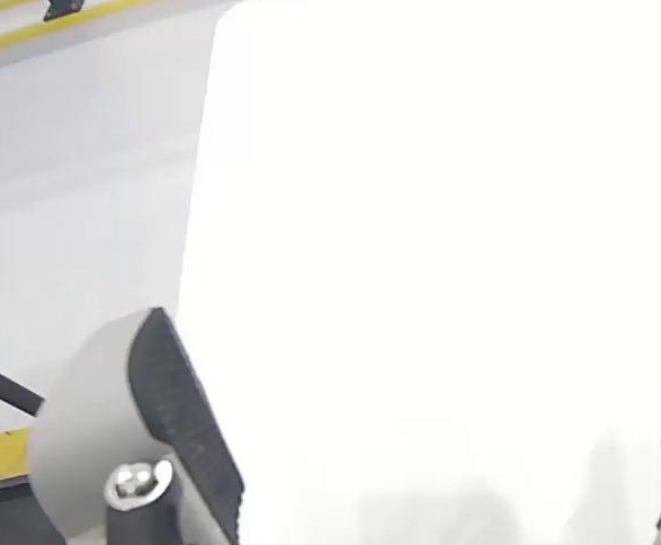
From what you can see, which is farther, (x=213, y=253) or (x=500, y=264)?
(x=213, y=253)

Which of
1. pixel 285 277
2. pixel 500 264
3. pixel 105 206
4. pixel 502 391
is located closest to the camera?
pixel 502 391

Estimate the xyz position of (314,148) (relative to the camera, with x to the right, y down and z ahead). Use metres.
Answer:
(-0.007, -0.059, 0.269)

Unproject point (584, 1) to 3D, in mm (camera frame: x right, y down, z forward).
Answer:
(141, -153, 294)

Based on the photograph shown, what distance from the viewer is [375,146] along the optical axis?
0.26m

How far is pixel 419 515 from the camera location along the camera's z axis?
0.507ft

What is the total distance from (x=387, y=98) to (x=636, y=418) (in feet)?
0.64

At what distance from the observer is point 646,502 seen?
13.9cm

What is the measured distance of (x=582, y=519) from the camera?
14.1 cm

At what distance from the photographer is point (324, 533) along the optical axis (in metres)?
0.16

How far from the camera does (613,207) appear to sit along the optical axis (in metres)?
0.21

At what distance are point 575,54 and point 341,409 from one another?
0.22m

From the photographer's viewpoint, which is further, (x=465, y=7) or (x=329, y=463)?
(x=465, y=7)

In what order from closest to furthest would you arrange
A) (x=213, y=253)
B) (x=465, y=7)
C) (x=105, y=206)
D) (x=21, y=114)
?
(x=213, y=253), (x=465, y=7), (x=105, y=206), (x=21, y=114)

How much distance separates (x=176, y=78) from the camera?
1378 millimetres

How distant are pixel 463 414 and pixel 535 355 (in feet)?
0.11

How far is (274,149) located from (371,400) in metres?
0.14

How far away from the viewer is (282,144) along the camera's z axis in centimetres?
27.6

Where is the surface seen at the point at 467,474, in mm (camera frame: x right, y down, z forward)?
(42, 63, 158)

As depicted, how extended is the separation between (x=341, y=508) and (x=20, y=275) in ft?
3.84

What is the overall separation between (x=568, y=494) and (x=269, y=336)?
4.78 inches

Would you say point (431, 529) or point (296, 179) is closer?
point (431, 529)

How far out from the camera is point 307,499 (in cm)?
16.8
